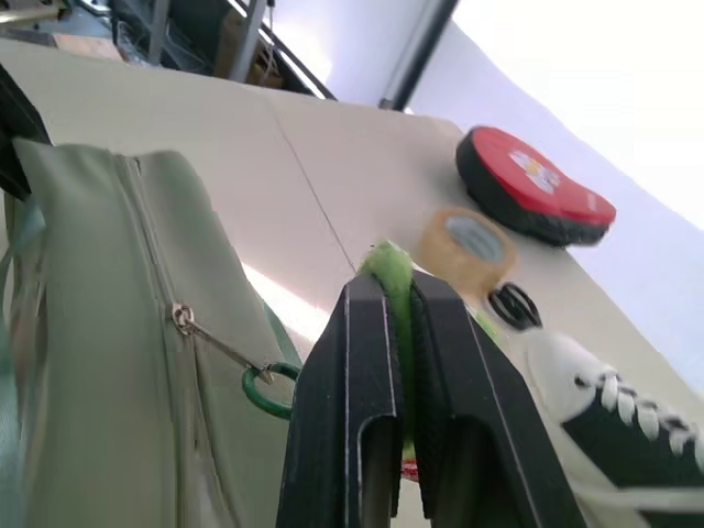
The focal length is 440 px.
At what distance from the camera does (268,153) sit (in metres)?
0.52

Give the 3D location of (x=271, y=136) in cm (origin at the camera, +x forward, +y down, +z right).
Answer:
(54.2, -15.7, -9.4)

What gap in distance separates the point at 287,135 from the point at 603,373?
43.4cm

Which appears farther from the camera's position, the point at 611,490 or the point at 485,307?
the point at 485,307

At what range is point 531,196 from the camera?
22.45 inches

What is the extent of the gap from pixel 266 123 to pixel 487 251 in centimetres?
31.9

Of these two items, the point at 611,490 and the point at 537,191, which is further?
the point at 537,191

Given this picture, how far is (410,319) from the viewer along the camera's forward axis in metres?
0.08

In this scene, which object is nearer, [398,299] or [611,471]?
[398,299]

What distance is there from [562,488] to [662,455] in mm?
322

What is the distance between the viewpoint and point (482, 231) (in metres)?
0.48

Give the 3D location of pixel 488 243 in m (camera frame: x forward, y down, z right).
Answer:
(0.469, -0.021, 0.153)

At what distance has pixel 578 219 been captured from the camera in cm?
58.9

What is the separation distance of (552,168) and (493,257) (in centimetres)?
30.4

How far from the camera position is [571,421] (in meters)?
0.33

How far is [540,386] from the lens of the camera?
0.35 metres

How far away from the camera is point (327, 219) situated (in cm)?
46.8

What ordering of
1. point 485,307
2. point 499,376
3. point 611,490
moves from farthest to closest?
point 485,307
point 611,490
point 499,376

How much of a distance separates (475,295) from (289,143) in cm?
29.1

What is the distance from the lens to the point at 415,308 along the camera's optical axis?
0.08 meters

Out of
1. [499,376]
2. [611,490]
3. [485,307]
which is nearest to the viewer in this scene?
[499,376]

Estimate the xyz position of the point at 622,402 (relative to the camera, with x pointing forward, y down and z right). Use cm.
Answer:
(32.2, 10.4, 20.6)

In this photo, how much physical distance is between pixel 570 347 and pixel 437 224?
0.18 meters
